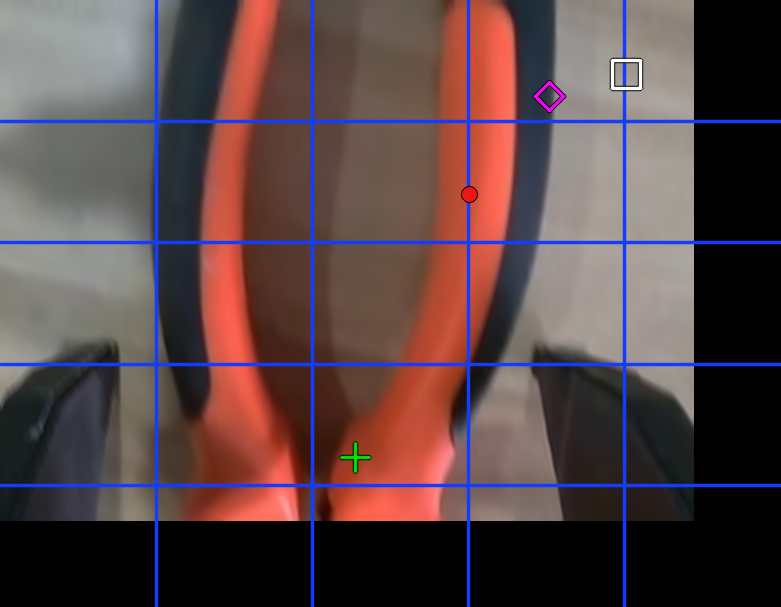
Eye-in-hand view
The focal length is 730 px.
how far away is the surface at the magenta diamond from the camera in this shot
10.9 cm
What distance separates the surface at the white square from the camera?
12.1 cm
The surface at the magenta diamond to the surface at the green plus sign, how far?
6.0 cm
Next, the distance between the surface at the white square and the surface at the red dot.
3.5 cm
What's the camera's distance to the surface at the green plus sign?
11.2 cm
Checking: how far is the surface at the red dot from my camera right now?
10.6 cm
